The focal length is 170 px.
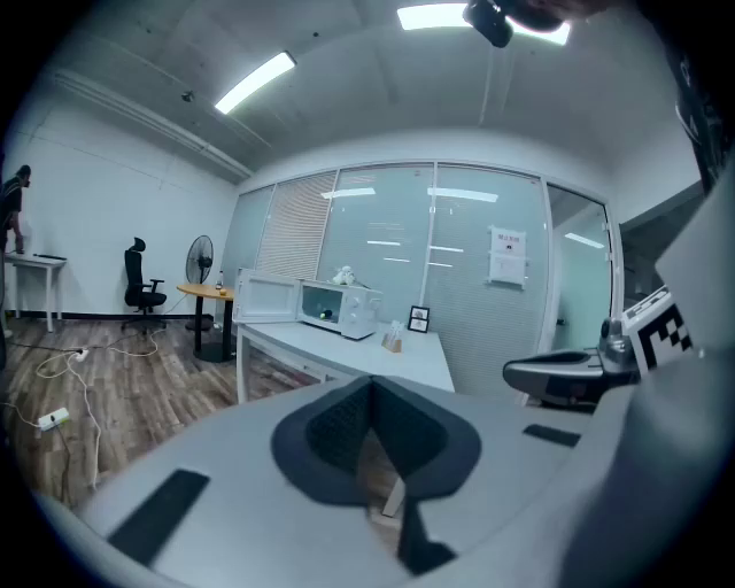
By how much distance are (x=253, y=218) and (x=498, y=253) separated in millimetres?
3155

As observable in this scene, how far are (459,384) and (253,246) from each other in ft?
9.780

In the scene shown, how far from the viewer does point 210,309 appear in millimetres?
2554

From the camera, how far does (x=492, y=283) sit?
1.240 meters

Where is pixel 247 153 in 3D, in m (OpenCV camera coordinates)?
(-2.252, -2.599, 2.295)

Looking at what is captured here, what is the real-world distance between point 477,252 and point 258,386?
2.222 m

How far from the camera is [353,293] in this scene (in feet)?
2.681

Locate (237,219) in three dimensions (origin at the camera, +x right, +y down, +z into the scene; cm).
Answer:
(-226.8, -126.1, 243.6)

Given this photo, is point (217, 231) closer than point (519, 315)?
No

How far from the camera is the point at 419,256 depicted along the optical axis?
56.89 inches

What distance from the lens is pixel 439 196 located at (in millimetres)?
1412

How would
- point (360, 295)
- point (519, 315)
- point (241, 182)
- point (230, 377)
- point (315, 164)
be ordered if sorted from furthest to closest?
1. point (241, 182)
2. point (315, 164)
3. point (230, 377)
4. point (519, 315)
5. point (360, 295)

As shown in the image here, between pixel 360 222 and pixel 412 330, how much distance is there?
113.9cm

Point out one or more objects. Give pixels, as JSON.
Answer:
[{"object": "microwave", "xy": [337, 304]}]

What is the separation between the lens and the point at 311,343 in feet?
2.181

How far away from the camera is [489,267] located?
1.253 meters

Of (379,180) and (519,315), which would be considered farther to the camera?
(379,180)

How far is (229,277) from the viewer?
93.66 inches
